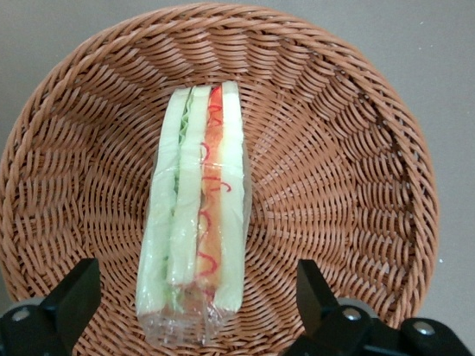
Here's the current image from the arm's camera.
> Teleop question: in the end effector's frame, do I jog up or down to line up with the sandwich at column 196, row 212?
up
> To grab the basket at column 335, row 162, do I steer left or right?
right
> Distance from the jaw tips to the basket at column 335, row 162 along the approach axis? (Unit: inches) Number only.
4
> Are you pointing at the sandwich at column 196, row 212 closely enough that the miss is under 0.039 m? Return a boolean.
True
